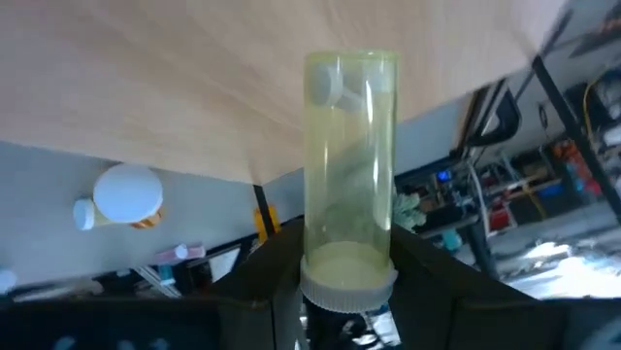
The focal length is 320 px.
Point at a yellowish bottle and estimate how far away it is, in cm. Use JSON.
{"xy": [350, 165], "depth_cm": 7.6}
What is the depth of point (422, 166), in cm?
61.8
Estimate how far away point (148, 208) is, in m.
0.23
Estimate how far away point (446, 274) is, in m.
0.07
